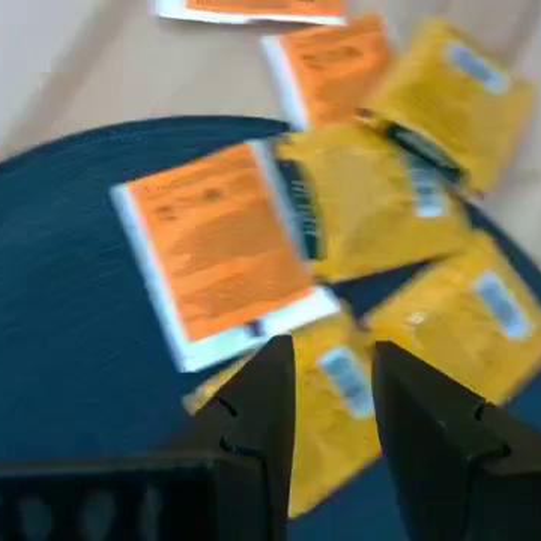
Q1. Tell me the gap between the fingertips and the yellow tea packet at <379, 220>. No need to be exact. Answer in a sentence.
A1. It measures 108 mm.

